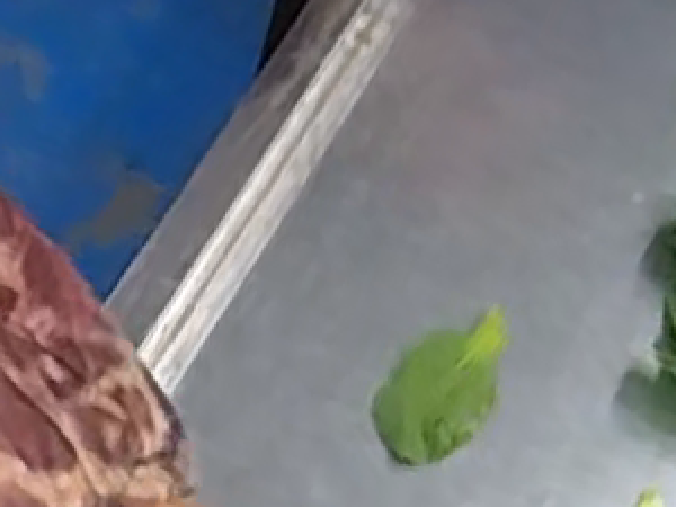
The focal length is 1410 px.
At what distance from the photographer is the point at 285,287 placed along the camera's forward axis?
48.2cm

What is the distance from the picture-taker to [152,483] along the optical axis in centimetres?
29.7

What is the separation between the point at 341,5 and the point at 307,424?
0.538ft

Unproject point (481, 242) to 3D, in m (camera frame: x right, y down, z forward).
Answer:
(0.051, -0.004, 0.495)

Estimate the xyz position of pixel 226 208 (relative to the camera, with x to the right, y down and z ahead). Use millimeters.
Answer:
(-38, -15, 492)

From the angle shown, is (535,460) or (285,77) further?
(285,77)

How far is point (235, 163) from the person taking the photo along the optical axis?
1.642 feet

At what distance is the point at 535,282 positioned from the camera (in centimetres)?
48.7

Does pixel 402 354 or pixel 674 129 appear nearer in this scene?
pixel 402 354

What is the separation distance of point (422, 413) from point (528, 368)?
0.04 metres

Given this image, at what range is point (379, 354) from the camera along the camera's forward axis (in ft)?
1.53

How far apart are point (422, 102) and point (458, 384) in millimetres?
117

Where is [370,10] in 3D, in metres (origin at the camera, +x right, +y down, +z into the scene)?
(0.013, -0.091, 0.536)

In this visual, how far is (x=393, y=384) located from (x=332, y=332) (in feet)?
0.09

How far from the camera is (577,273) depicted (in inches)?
19.32

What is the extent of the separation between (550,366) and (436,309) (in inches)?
1.71

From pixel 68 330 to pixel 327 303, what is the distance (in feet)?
0.57

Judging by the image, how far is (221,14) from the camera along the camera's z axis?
168.2 centimetres

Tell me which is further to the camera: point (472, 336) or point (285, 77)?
point (285, 77)

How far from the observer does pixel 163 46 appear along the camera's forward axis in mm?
1725

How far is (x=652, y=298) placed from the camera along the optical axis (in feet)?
1.59
